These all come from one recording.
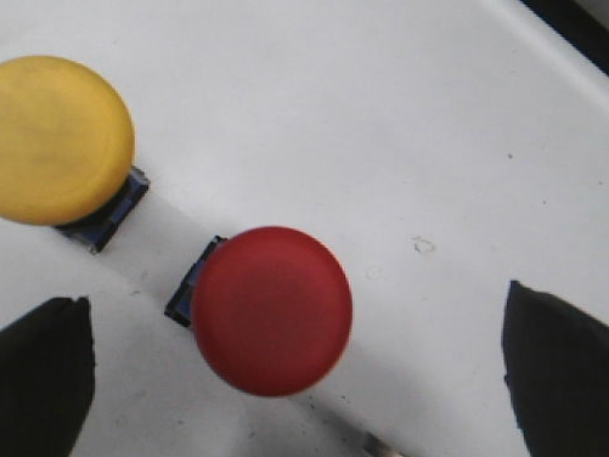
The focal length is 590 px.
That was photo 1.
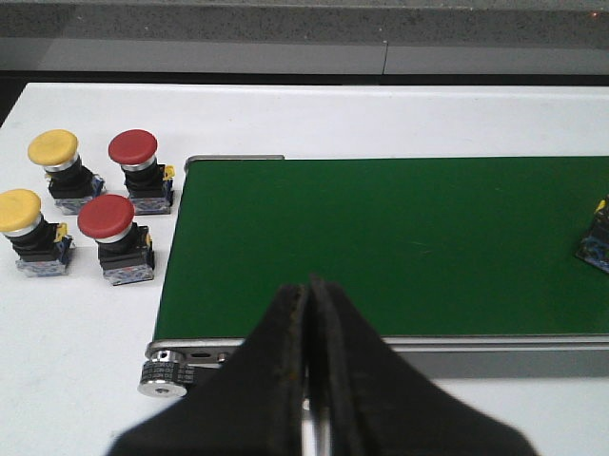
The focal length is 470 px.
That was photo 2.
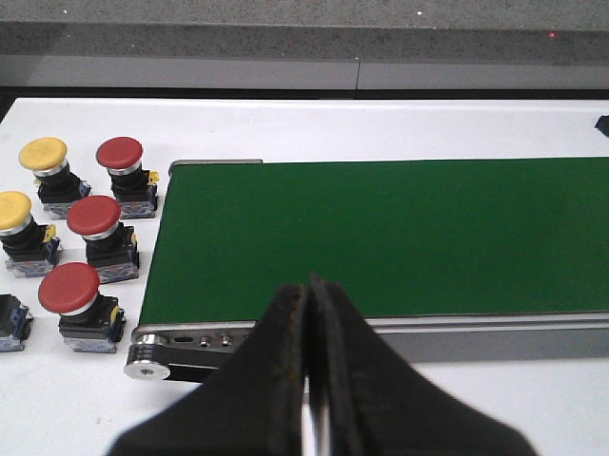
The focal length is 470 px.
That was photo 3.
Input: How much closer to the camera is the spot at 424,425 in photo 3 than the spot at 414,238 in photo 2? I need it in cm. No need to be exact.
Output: 27 centimeters
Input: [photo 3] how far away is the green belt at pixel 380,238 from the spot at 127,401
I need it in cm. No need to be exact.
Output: 22 centimeters
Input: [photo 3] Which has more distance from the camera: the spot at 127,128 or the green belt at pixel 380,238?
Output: the spot at 127,128
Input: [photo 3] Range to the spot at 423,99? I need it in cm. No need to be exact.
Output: 58 centimeters
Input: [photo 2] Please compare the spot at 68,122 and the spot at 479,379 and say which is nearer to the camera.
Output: the spot at 479,379
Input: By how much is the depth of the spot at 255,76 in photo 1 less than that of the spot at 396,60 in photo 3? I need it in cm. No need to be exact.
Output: 32 centimeters
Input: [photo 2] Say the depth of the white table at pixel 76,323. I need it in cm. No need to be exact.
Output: 36 centimeters
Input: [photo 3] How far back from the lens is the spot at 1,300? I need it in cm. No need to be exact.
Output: 34 centimeters
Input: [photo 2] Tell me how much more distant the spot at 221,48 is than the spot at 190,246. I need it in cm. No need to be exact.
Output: 19 centimeters
